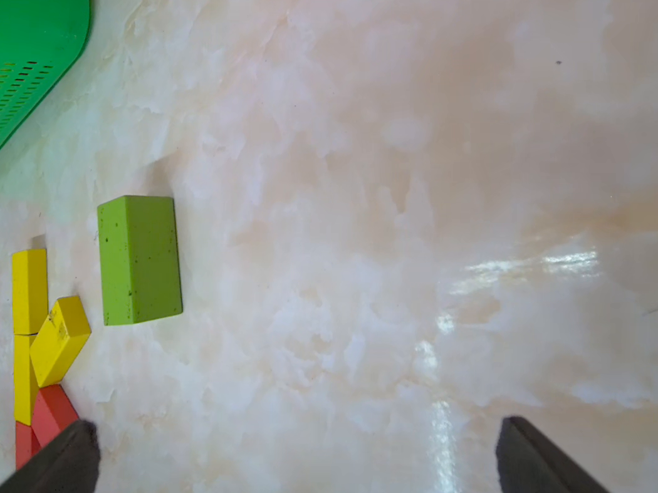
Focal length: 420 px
Tell me which way, left or right, the TCP should go for the green block at 136,222.
left
In gripper-forward terms, how far away is the green block at 136,222 from the tips?
roughly 13.0 centimetres
Test item: indicate whether the red block at 53,417 is located left or right of the gripper.
left
Going 6 centimetres along the direction the fingers point: short of the red block at 53,417 still? Reply YES or NO.
YES
